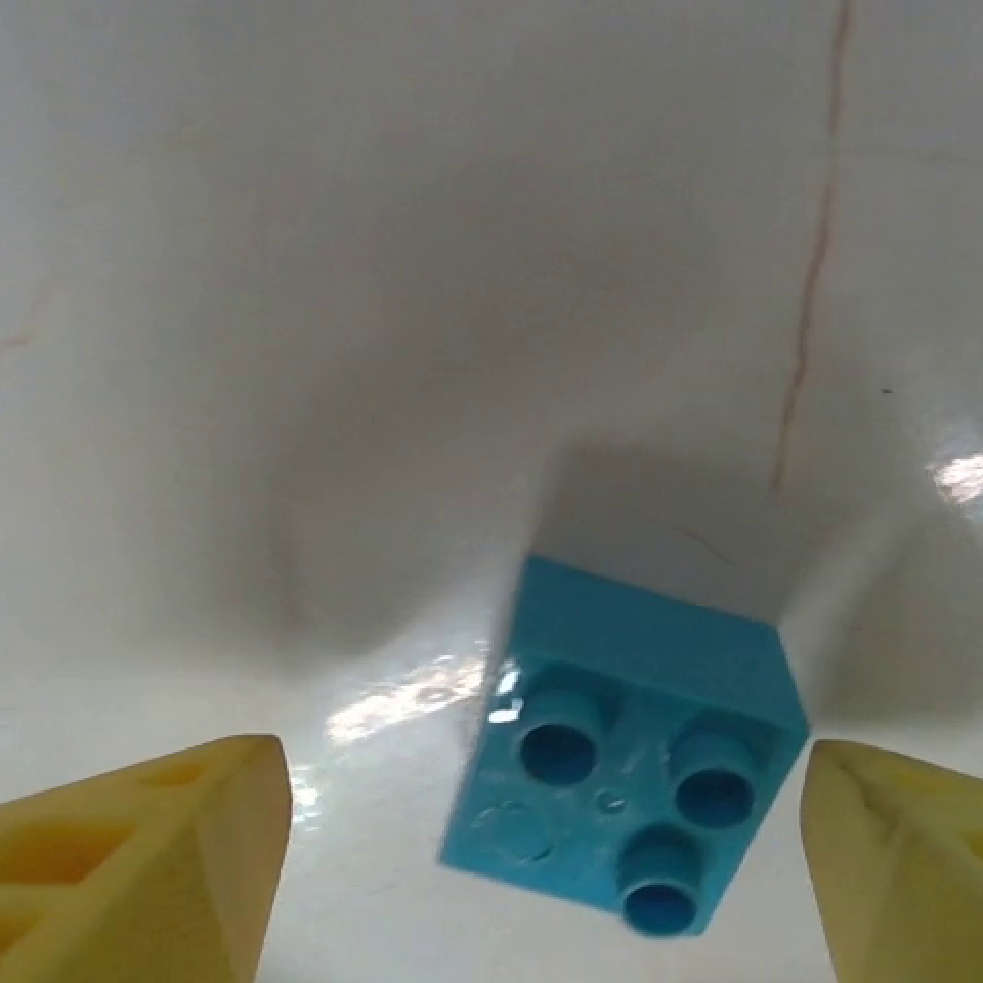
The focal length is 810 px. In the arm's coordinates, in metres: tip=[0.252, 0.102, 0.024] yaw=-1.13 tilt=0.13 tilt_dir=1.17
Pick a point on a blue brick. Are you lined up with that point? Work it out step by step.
Blue brick: at (633, 697)
Going straight down, the gripper lands at: (550, 779)
Offset right in the picture ≈ 0.008 m
Offset up in the picture ≈ 0.017 m
Picture right, in the arm's axes = (cos(yaw), sin(yaw)) = (cos(-1.13), sin(-1.13)) = (0.427, -0.904)
Picture up, in the arm's axes = (-sin(yaw), cos(yaw)) = (0.904, 0.427)
Move = offset right × picture right + offset up × picture up = 0.008 × (0.427, -0.904) + 0.017 × (0.904, 0.427) = (0.019, 0.000) m
New position = tip + move = (0.252, 0.102) + (0.019, 0.000) = (0.271, 0.102) m
Length of the move = √(0.019² + 0.000²) = 0.019 m
Lined up (within 0.02 m)? 0.019 < 0.02, so yes
